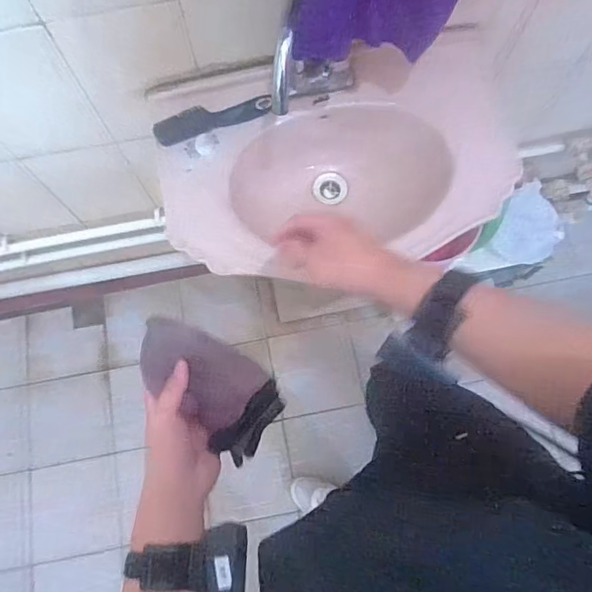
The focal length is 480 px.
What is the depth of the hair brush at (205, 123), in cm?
83.9
